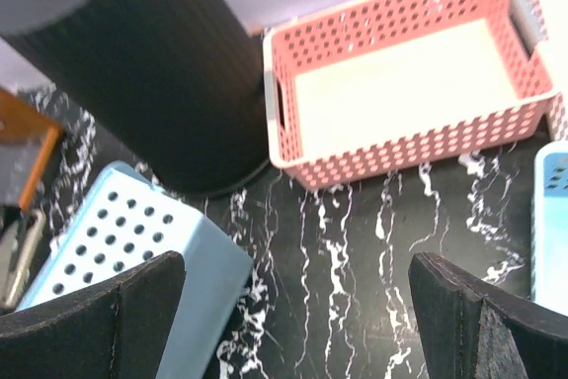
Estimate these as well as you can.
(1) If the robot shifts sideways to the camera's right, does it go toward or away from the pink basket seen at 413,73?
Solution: toward
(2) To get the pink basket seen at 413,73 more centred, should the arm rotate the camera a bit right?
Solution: yes
